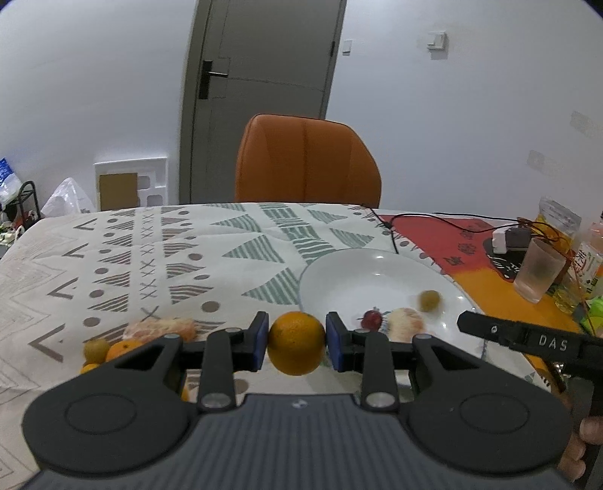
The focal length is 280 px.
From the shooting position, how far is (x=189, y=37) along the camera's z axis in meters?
1.09

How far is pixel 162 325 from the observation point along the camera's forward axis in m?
0.22

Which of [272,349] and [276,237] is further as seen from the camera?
[276,237]

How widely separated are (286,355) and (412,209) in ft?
3.65

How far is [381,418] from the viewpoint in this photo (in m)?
0.05

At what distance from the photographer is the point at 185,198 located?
157.1 centimetres

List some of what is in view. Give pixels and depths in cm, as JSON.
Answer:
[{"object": "small red fruit", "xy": [372, 318], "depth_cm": 25.9}, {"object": "small green fruit", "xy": [95, 349], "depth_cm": 17.1}, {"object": "orange chair", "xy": [306, 160], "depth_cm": 79.2}, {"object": "plastic cup", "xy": [539, 271], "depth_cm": 35.8}, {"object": "white plate", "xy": [339, 278], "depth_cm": 31.2}]

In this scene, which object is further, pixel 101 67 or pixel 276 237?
pixel 101 67

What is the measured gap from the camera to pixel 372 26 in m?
1.09

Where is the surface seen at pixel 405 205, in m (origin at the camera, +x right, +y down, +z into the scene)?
(0.459, -0.198, 1.142)

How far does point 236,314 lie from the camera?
264 mm

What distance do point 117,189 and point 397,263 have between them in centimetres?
155.0

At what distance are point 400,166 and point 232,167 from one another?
96.6cm

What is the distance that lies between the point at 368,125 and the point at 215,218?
114.6cm

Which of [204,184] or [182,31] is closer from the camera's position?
[182,31]

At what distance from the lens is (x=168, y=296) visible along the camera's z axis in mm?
261

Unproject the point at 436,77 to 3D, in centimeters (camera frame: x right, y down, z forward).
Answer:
(53.8, -68.1, 84.5)

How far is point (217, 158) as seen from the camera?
1.53 metres
